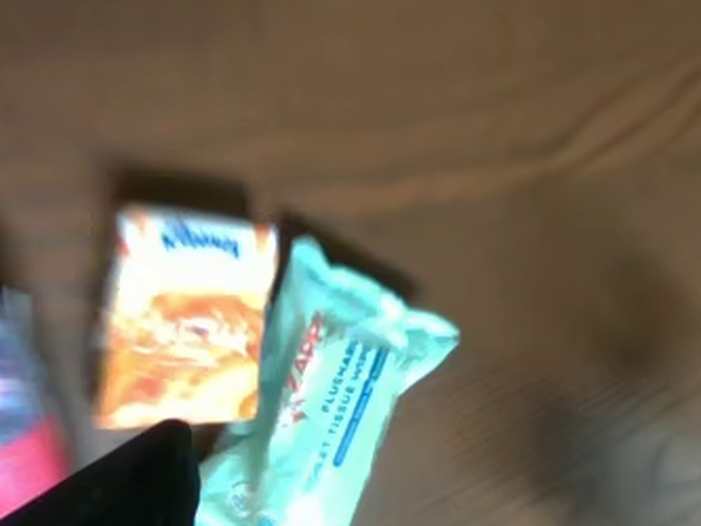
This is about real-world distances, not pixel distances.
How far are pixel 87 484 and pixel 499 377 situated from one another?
0.967 ft

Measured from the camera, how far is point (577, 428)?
38.4 centimetres

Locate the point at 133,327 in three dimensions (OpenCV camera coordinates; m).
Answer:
(-0.070, 0.021, 0.238)

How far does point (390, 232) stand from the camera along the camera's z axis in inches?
12.40

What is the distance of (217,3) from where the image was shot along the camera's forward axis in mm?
272

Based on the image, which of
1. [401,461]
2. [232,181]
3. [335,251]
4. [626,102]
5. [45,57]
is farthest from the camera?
[626,102]

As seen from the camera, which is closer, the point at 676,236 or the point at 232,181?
the point at 232,181

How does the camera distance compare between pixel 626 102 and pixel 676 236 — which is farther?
pixel 676 236

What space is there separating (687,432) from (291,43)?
356 mm

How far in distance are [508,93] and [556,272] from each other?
0.10m

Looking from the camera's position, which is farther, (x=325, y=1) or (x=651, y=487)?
(x=651, y=487)

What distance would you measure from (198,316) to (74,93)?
3.52 inches

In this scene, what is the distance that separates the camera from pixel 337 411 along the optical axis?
0.861ft

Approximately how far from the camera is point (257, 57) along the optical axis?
0.920ft

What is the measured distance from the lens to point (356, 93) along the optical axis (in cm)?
30.2

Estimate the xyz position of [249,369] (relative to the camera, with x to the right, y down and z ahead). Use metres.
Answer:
(-0.035, 0.038, 0.256)

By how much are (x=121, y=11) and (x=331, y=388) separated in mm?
158

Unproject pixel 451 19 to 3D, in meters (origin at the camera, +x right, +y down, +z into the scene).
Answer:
(0.049, -0.119, 0.324)

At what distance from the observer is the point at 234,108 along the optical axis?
0.28 meters

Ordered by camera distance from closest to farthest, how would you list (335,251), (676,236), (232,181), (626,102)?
1. (232,181)
2. (335,251)
3. (626,102)
4. (676,236)

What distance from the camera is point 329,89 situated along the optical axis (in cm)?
29.6

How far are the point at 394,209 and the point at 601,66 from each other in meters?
0.16

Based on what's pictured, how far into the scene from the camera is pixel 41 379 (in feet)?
0.83
